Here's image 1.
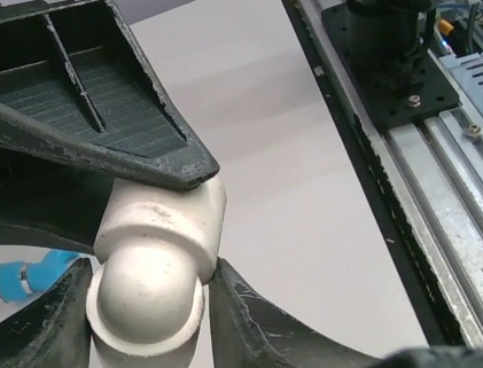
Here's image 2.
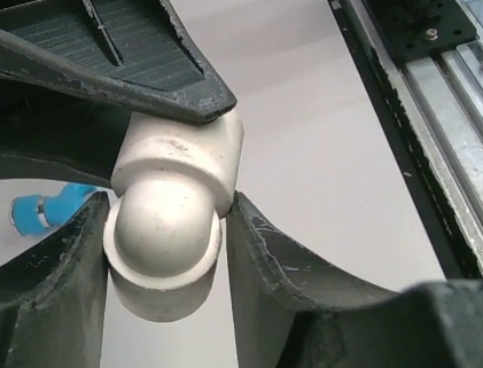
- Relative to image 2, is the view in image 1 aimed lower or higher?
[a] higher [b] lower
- [a]
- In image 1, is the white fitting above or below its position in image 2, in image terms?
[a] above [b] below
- [b]
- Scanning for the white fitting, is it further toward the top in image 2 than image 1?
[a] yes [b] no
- [a]
